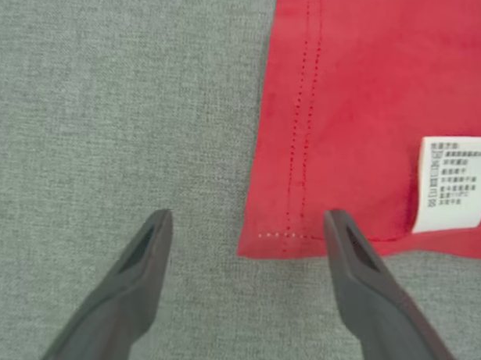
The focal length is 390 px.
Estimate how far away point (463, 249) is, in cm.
13.0
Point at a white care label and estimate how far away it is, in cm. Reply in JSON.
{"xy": [457, 184], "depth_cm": 11.7}
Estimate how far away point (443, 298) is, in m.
0.132
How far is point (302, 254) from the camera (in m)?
0.129
